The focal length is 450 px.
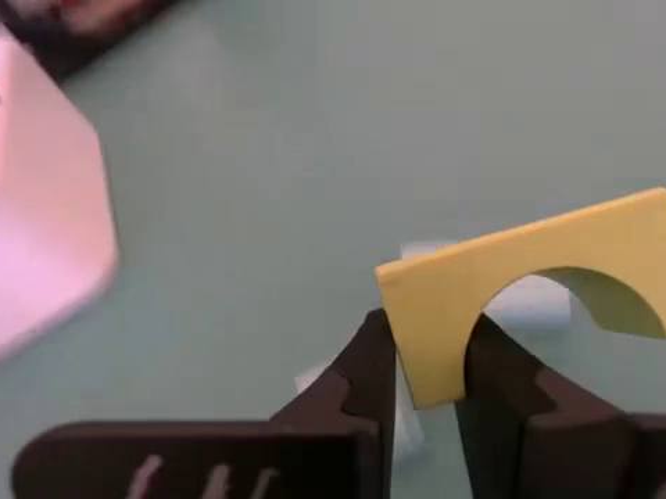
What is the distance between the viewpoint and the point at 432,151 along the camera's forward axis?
22.4cm

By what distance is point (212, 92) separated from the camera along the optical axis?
0.338 metres

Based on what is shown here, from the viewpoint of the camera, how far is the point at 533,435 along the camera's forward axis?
55mm

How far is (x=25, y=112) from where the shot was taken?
26.3 cm

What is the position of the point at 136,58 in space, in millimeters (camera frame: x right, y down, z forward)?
(-174, -170, 414)

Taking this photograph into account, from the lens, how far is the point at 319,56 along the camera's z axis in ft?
1.021

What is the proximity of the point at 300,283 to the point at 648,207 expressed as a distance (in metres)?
0.152

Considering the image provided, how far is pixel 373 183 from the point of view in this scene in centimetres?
22.7

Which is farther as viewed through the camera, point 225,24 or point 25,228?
point 225,24

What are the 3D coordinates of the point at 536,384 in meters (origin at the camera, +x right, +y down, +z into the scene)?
(0.031, 0.020, 0.065)

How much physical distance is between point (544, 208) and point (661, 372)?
0.076 metres

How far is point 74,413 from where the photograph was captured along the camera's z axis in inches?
8.74

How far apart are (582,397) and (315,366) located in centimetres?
13.4

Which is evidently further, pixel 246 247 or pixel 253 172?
pixel 253 172

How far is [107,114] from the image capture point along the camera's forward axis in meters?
0.380

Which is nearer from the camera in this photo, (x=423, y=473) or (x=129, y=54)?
(x=423, y=473)

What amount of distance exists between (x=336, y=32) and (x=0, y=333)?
27.2cm
